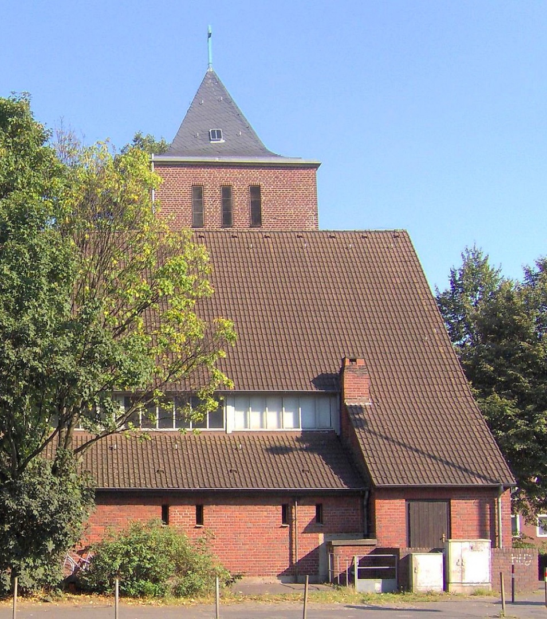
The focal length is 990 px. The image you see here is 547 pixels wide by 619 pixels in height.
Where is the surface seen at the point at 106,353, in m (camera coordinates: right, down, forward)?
(-3.66, 0.96, 21.70)

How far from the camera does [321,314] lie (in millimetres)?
32844

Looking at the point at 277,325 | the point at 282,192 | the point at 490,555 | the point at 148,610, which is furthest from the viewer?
the point at 282,192

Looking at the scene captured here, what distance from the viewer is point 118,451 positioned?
28172 mm

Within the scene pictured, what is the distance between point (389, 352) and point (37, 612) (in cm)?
1490

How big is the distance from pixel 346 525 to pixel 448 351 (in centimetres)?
711

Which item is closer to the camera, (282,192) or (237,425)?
(237,425)

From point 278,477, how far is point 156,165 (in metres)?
19.8

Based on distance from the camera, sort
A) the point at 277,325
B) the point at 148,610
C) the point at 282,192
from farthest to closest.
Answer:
the point at 282,192 → the point at 277,325 → the point at 148,610

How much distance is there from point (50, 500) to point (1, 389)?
9.21ft

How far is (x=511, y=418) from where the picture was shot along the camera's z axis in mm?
33594

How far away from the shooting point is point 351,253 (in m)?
35.6

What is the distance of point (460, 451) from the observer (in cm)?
2839

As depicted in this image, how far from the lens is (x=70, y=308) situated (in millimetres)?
22391

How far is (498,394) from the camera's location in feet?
114

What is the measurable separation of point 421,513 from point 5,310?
13083 millimetres

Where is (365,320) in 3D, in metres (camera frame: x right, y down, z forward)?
(3.05, 0.37, 32.81)

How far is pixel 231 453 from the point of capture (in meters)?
28.7

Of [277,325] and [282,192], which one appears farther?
[282,192]

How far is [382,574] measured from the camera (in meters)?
26.3

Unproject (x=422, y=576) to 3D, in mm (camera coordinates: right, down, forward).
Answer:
(3838, 6887, 25531)

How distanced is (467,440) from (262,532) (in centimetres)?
653

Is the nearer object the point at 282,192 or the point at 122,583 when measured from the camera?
the point at 122,583
